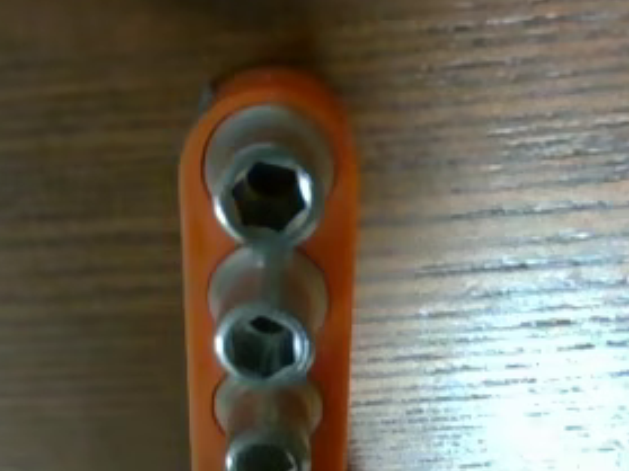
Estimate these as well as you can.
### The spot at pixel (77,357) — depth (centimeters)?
8.5 cm

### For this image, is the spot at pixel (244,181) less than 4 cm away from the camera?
no

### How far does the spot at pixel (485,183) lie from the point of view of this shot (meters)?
0.080 m

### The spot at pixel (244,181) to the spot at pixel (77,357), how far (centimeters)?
3.5 cm

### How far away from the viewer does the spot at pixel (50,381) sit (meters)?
0.086 m

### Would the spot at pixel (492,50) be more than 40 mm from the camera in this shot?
yes

